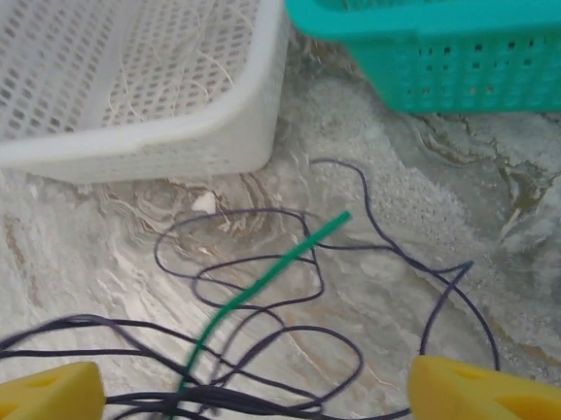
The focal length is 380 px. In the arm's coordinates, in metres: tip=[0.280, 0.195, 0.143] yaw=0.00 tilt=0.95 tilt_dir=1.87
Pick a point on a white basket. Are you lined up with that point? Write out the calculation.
White basket: pixel (48, 87)
Where the gripper would land if lowered vertically: (347, 396)
Gap right in the image: about -0.219 m
Gap up in the image: about 0.255 m
Image right, in the arm's axes = (cos(yaw), sin(yaw)) = (cos(0.00), sin(0.00)) = (1.000, 0.000)
Image up, in the arm's axes = (-sin(yaw), cos(yaw)) = (0.000, 1.000)
Move = gap right * image right + gap up * image up = -0.219 * (1.000, 0.000) + 0.255 * (0.000, 1.000) = (-0.219, 0.255) m
Target = tip + move = (0.280, 0.195) + (-0.219, 0.255) = (0.061, 0.450) m
Length of the move = sqrt((-0.219)^2 + 0.255^2) = 0.336 m
Lined up (within 0.02 m)? 0.336 >= 0.02, so no
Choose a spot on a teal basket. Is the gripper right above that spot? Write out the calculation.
Teal basket: pixel (432, 55)
Where the gripper would land if lowered vertically: (347, 396)
Gap right in the image: about 0.069 m
Gap up in the image: about 0.139 m
Image right, in the arm's axes = (cos(yaw), sin(yaw)) = (cos(0.00), sin(0.00)) = (1.000, 0.000)
Image up, in the arm's axes = (-sin(yaw), cos(yaw)) = (0.000, 1.000)
Move = gap right * image right + gap up * image up = 0.069 * (1.000, 0.000) + 0.139 * (0.000, 1.000) = (0.069, 0.139) m
Target = tip + move = (0.280, 0.195) + (0.069, 0.139) = (0.349, 0.334) m
Length of the move = sqrt(0.069^2 + 0.139^2) = 0.155 m
Lined up (within 0.02 m)? 0.155 >= 0.02, so no
